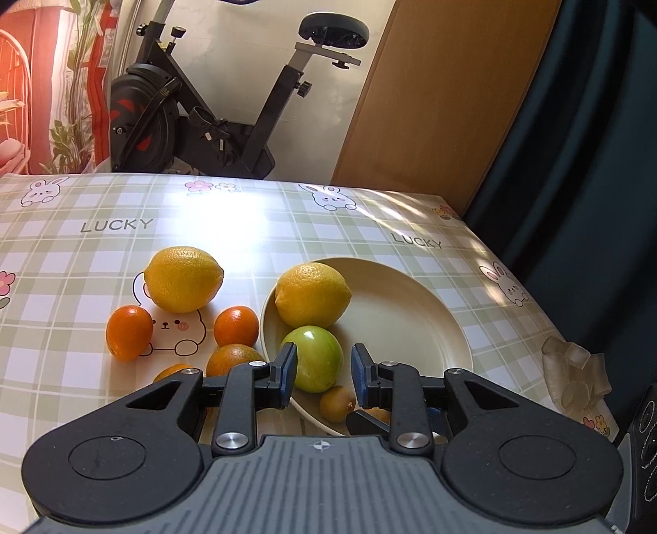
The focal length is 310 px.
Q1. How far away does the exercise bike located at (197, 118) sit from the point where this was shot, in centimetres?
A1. 71.4 centimetres

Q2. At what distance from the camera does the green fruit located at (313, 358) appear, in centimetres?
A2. 19.8 centimetres

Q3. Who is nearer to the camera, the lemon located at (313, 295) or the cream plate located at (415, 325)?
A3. The lemon

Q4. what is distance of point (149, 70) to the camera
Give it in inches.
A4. 30.2 inches

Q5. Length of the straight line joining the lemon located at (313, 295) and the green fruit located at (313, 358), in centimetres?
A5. 5.1 centimetres

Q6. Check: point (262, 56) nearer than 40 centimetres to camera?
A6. No

